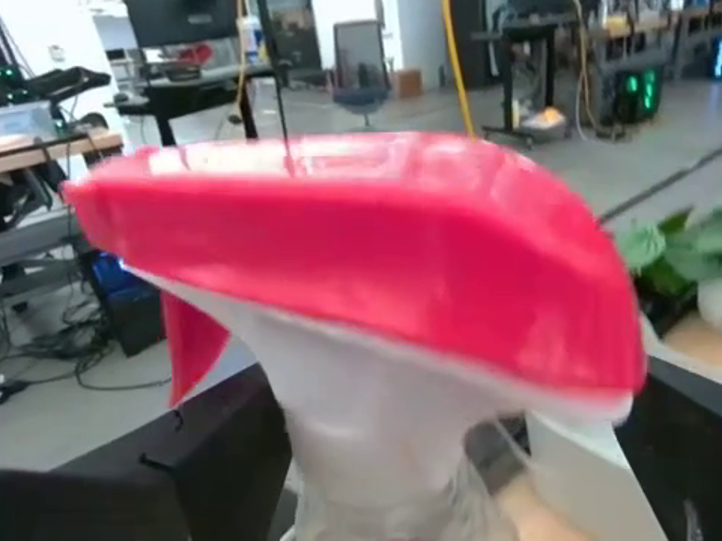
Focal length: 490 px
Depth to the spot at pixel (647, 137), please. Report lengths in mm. 3674 mm
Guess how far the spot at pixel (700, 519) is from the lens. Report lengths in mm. 71 mm
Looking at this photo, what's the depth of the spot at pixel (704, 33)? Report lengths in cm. 456.2 cm
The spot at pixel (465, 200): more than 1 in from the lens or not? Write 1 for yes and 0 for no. 1
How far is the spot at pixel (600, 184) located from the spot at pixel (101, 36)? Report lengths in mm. 2924 mm
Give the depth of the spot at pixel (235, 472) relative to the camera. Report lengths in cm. 7.5 cm
